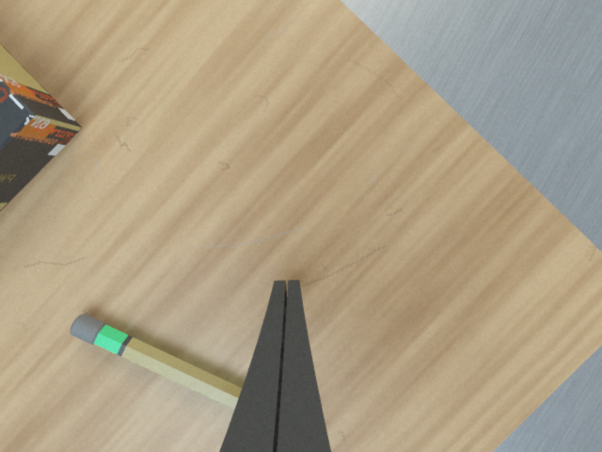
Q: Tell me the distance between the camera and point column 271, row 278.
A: 6.8 in
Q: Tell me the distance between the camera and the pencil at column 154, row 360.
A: 6.6 in
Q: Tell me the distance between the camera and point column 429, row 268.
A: 6.8 in
